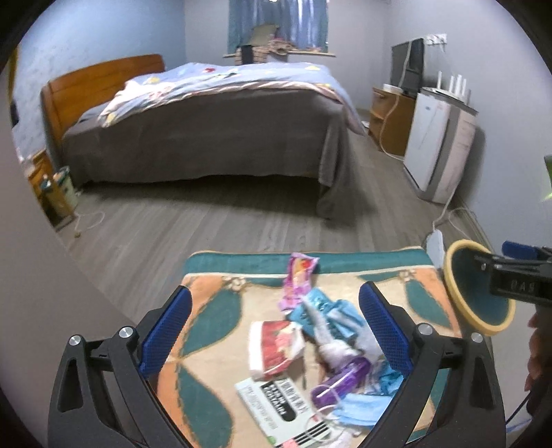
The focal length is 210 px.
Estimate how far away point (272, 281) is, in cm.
35.6
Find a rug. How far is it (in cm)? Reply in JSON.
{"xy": [234, 289], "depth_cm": 34.4}
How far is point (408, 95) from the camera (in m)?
1.127
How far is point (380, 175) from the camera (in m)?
1.149
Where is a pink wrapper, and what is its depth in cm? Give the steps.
Location: (302, 265)
Endpoints: (284, 280), (311, 287)
Size in the image = √((311 − 284)² + (287 − 280)²) = 28 px
Physical size ≈ 4.5 cm
Distance from the camera = focal length × physical size ÷ size in the image = 210 × 4.5 ÷ 28 = 33.8 cm
